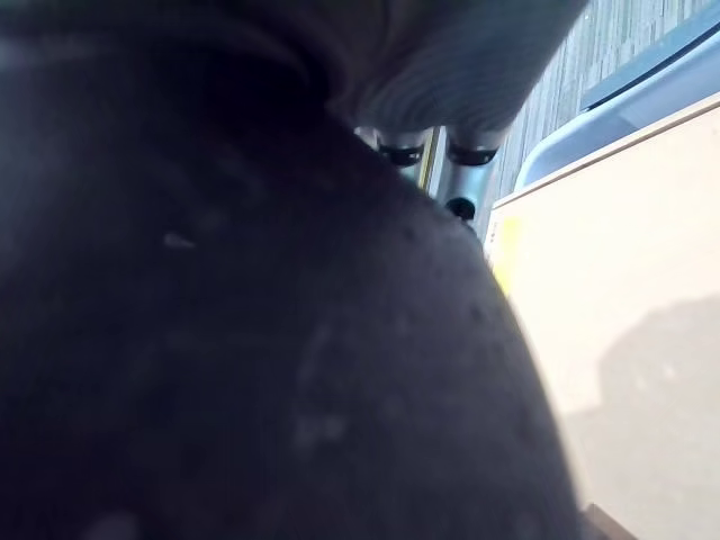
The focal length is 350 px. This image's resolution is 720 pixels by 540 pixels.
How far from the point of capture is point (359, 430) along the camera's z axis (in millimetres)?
50

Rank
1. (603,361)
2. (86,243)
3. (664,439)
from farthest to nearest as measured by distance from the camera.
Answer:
(603,361)
(664,439)
(86,243)

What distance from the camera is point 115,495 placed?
0.04m

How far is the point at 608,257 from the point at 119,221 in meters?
0.35

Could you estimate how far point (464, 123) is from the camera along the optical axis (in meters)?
0.09

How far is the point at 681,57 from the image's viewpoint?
29.6 centimetres

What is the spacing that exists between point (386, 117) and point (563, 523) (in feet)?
0.31

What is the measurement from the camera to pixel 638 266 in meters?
0.27

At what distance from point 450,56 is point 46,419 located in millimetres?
84

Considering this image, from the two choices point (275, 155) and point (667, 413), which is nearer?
point (275, 155)

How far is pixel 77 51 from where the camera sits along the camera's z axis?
43mm

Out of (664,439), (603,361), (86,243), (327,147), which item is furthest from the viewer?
(603,361)

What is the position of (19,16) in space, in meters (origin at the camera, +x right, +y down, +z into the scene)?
(-0.041, -0.035, 0.043)

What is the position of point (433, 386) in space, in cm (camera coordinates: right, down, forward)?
(1.5, 1.7, 6.0)

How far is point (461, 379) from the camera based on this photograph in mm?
64

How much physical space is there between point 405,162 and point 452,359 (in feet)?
0.22

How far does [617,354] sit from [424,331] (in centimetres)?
29.0

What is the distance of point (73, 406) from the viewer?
3.7cm

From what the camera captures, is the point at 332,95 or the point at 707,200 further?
the point at 707,200

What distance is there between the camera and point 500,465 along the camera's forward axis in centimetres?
6.1

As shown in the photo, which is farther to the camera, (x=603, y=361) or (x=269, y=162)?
(x=603, y=361)

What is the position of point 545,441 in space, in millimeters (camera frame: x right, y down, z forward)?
(40, 30, 71)

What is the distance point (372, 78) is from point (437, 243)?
36 millimetres
